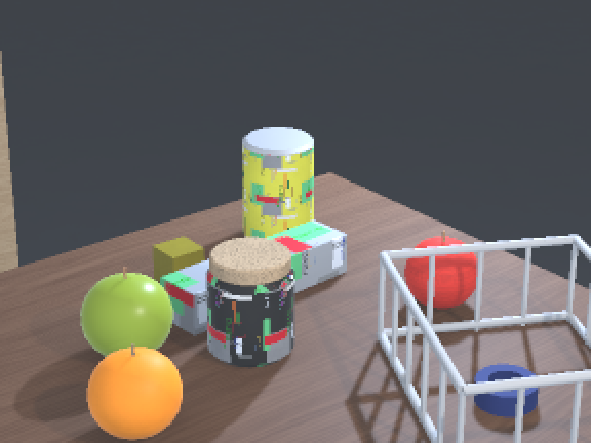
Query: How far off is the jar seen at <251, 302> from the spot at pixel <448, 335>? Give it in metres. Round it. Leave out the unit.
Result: 0.2
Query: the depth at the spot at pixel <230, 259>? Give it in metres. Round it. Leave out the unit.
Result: 1.1
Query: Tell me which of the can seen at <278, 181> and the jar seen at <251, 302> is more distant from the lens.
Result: can
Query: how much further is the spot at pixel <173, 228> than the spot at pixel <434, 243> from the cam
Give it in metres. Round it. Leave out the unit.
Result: 0.2
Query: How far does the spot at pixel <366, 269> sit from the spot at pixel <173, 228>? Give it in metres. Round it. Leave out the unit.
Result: 0.2
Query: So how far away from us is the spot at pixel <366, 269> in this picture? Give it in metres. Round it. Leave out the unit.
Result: 1.3
